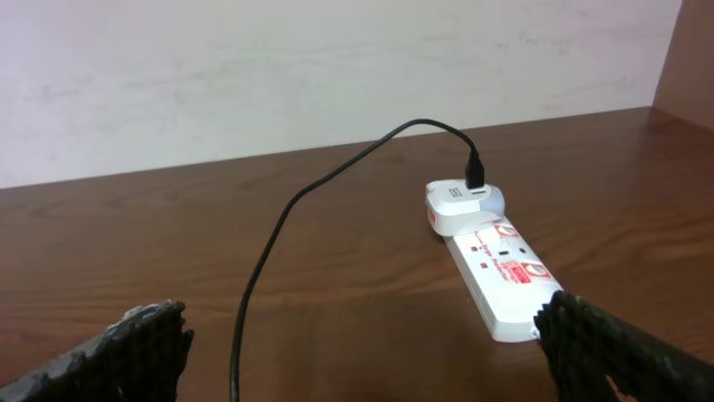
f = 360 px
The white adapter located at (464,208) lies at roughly 35 cm from the camera.
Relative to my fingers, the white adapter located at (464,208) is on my right.
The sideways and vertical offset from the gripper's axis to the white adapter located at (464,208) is 10 cm right and 8 cm down.
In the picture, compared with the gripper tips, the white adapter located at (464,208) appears higher.
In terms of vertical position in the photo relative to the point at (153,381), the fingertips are further up.
